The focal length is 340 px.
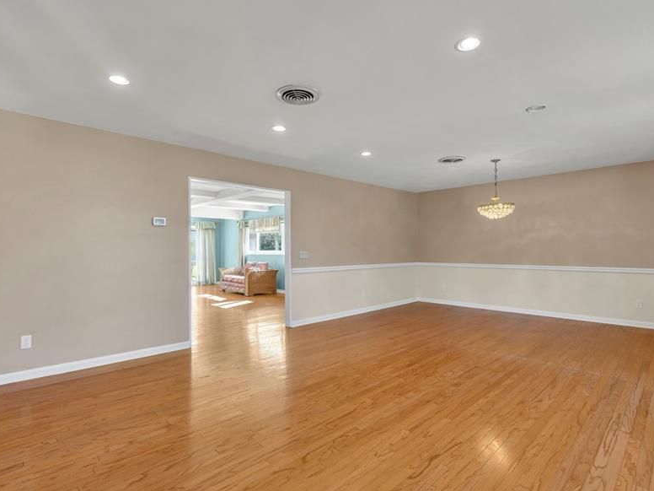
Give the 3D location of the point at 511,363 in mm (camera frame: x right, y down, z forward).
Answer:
(2014, 1279, 3749)

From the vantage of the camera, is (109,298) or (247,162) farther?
(247,162)

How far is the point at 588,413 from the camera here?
260 centimetres

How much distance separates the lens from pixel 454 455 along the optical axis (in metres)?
2.09

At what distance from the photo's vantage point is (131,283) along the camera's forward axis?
392 centimetres

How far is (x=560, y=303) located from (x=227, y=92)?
6337 millimetres

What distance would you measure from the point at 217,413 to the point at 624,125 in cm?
492

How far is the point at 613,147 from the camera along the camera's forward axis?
4525 mm

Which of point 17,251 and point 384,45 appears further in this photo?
point 17,251

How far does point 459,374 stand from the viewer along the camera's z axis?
11.2ft

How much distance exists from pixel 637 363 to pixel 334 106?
4199 millimetres

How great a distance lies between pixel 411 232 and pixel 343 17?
6.42 metres

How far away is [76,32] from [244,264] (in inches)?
369

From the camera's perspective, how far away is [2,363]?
319cm

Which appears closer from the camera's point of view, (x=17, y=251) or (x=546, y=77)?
(x=546, y=77)

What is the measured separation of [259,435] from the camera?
7.58 feet

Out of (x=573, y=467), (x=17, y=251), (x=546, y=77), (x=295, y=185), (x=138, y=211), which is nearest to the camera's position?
(x=573, y=467)

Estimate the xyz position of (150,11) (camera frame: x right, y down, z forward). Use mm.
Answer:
(-969, -1283, 1886)

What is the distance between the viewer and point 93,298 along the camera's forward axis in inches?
144

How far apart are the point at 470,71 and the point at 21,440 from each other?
4.03 meters

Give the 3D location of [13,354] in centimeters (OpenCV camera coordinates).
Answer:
(-297, 103, 324)

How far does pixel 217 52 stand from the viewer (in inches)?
90.2

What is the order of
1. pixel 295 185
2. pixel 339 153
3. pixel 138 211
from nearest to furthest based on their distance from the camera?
pixel 138 211 → pixel 339 153 → pixel 295 185
